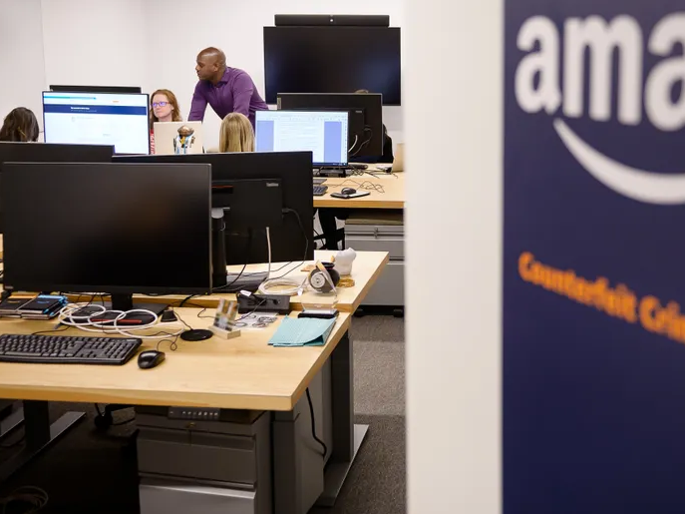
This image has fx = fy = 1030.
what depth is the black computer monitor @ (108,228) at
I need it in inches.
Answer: The black computer monitor @ (108,228) sits about 110.8 inches away.
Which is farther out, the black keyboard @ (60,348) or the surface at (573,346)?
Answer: I'd go with the black keyboard @ (60,348).
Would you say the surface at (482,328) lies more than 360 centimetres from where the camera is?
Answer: No.
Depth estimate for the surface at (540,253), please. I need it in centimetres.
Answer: Approximately 146.9 centimetres.
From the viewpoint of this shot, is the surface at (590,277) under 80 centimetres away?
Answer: No.
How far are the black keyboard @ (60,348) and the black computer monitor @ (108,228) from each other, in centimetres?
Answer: Close to 34.7 centimetres.
